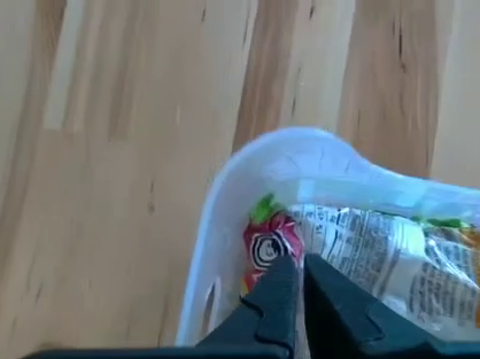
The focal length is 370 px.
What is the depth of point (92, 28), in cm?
16.9
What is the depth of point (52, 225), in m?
0.164
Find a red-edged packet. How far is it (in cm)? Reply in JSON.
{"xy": [273, 241], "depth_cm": 12.6}
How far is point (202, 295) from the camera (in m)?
0.155
